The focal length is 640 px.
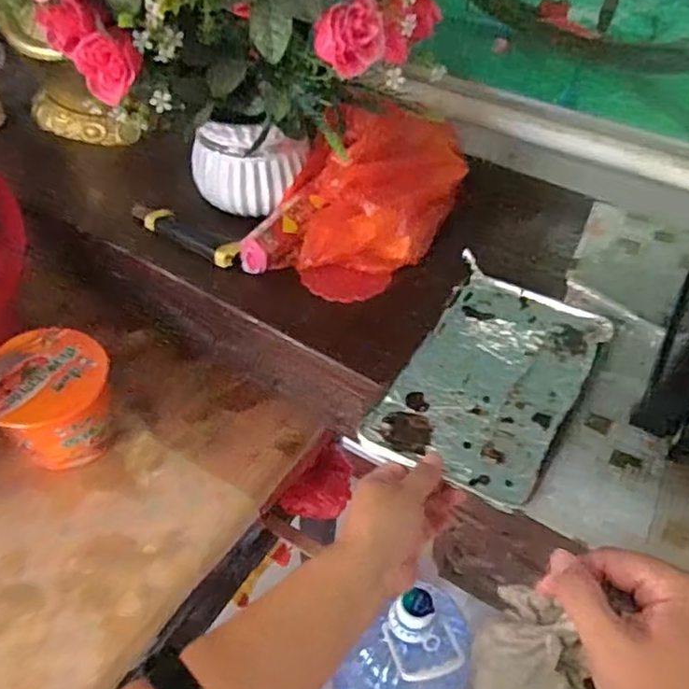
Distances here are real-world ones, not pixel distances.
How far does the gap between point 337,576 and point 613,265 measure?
46.5 centimetres

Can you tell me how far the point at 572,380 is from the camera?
556mm

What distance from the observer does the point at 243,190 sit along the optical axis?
26.98 inches

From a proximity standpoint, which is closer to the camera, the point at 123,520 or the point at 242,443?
the point at 123,520

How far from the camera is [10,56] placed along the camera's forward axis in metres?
0.861

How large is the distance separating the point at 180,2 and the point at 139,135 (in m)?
0.433

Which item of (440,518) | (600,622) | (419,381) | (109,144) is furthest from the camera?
(109,144)

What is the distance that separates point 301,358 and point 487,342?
0.708 ft

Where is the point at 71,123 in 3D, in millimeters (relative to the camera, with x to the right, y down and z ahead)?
(-356, -284, 846)

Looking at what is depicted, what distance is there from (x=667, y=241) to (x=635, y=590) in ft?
1.552

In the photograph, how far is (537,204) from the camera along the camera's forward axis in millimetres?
753

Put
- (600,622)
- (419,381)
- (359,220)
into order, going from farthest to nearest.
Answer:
(359,220) → (419,381) → (600,622)

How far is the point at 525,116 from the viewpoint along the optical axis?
2.640ft

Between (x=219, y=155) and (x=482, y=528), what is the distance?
0.478 meters

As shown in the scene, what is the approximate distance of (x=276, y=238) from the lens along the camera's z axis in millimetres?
640

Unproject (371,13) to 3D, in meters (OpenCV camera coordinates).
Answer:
(0.019, -0.241, 0.494)

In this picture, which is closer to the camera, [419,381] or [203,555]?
[419,381]

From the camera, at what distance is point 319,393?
29.02 inches

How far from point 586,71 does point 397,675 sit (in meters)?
0.889

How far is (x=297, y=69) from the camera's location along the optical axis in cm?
55.0

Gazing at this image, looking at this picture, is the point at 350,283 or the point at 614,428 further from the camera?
the point at 350,283

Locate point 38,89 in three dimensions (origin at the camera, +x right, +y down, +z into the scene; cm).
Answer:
(-41.6, -34.3, 88.4)

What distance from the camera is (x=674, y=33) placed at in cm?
70.6
